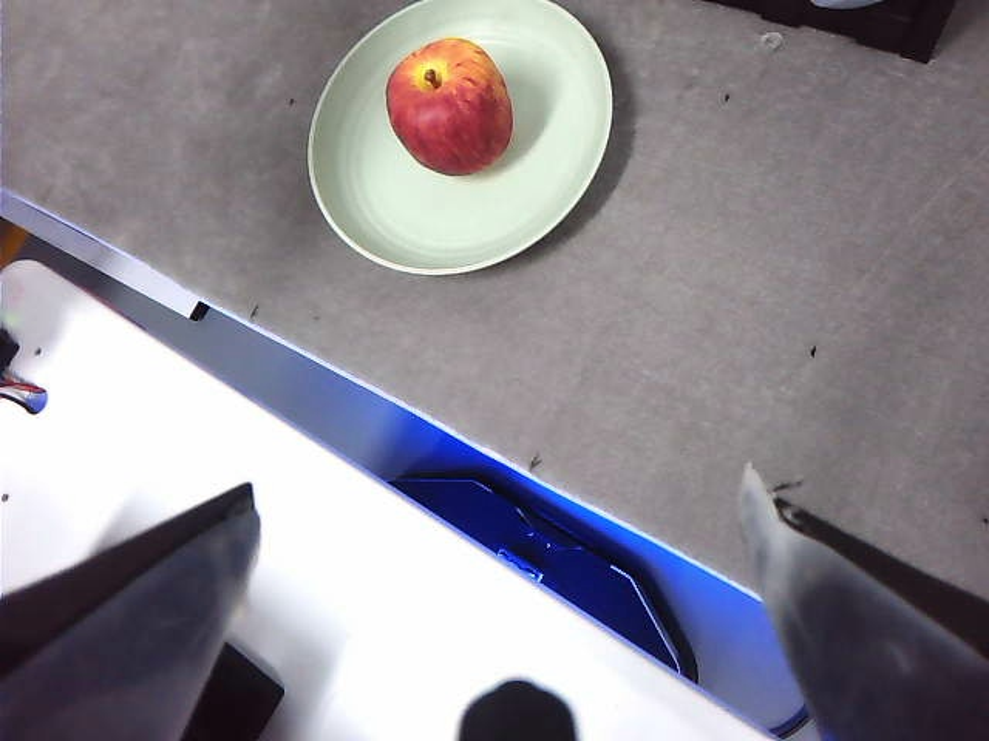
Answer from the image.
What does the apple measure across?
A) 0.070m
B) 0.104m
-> A
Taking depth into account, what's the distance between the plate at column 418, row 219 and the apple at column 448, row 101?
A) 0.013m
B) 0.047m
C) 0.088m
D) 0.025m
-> C
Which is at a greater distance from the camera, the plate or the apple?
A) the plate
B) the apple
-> A
